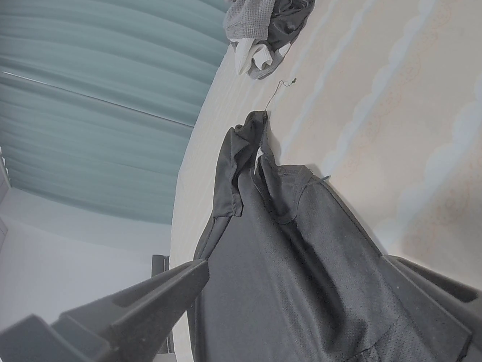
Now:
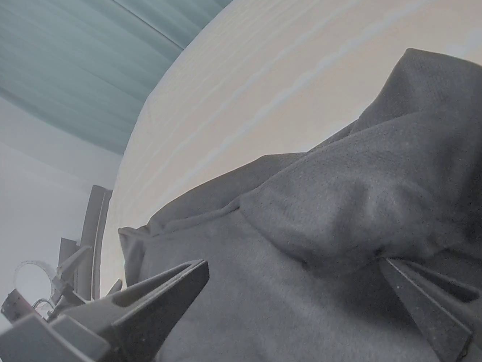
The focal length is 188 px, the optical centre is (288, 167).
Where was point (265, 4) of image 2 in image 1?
[223, 93]
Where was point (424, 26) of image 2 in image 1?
[262, 106]
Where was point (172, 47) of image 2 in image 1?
[184, 128]
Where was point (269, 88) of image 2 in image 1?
hidden
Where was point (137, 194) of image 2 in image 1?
[185, 240]
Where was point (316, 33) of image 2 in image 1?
[235, 122]
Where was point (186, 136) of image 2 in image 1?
[201, 195]
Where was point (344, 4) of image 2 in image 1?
[244, 96]
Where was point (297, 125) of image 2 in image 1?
hidden
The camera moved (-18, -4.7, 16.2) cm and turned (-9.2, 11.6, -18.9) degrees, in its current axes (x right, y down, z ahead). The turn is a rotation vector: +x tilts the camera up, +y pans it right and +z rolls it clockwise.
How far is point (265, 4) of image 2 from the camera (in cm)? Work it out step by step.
In image 1: (223, 93)
Lens distortion: too large to triangulate
Estimated depth ~ 36.8 cm
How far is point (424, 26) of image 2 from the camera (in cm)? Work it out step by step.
In image 1: (262, 106)
Lens distortion: too large to triangulate
Estimated depth ~ 11.8 cm
